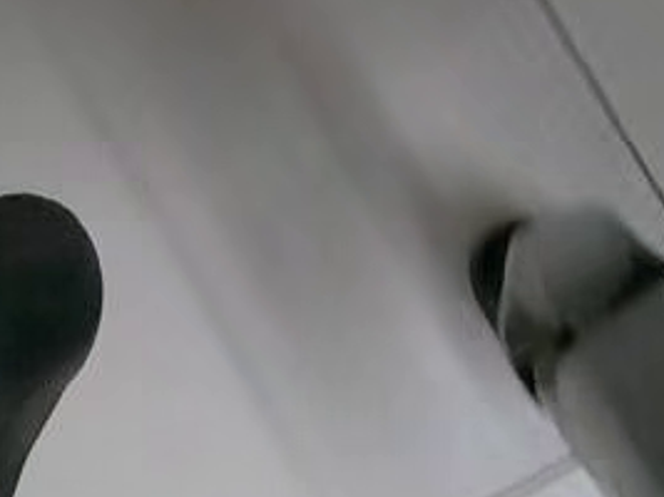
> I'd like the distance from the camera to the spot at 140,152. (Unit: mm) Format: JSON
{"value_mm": 620}
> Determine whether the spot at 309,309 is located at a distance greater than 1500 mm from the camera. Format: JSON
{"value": false}
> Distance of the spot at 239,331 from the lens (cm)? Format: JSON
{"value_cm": 62.4}
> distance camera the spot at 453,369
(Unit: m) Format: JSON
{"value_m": 0.603}
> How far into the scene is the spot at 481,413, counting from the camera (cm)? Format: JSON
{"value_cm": 60.4}
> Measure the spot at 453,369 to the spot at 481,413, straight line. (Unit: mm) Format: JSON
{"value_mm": 31}
